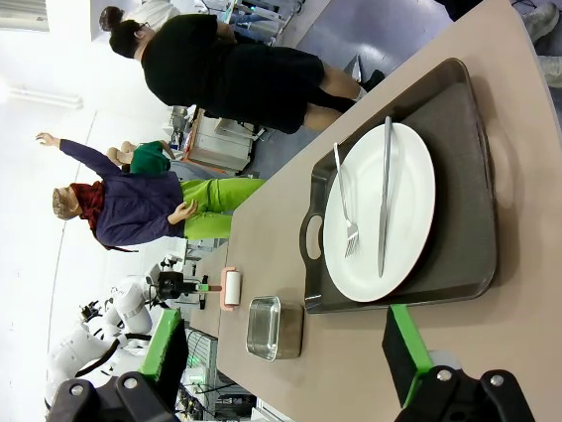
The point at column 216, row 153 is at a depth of 152 inches.
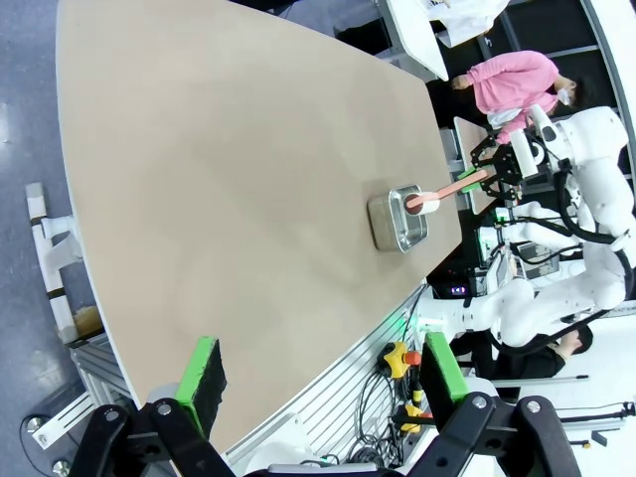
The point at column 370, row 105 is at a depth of 31 inches.
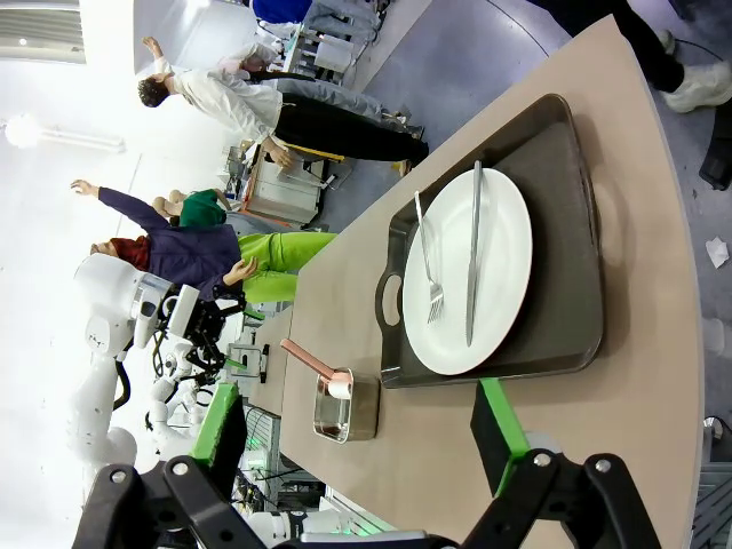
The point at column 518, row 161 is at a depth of 18 inches.
